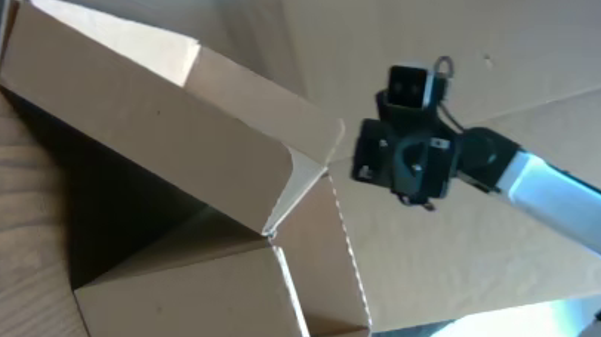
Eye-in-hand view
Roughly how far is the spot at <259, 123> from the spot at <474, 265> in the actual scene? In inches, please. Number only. 31.7
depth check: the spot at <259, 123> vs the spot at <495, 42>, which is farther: spot at <495, 42>
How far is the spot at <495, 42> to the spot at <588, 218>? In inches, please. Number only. 21.6
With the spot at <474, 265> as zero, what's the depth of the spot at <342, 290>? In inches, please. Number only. -25.6
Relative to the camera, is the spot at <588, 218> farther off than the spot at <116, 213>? yes
